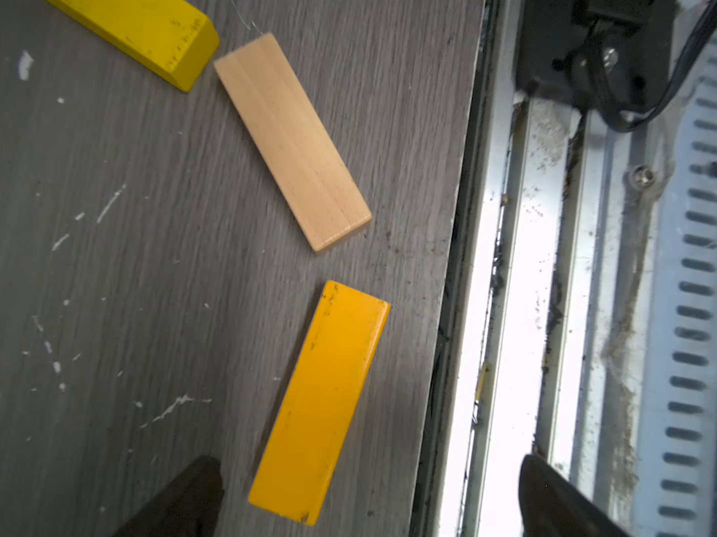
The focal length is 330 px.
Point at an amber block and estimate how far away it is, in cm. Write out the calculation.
Position in the image: (320, 404)
Edges: (285, 391), (354, 415)
Span in the image = sqrt((354 - 285)^2 + (415 - 391)^2) = 73 px
Physical span: about 3.0 cm
Distance = focal length * physical span / span in the image = 330 * 3.0 / 73 = 13.6 cm
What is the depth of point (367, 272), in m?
0.159
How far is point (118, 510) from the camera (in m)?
0.144
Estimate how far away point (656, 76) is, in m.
0.159
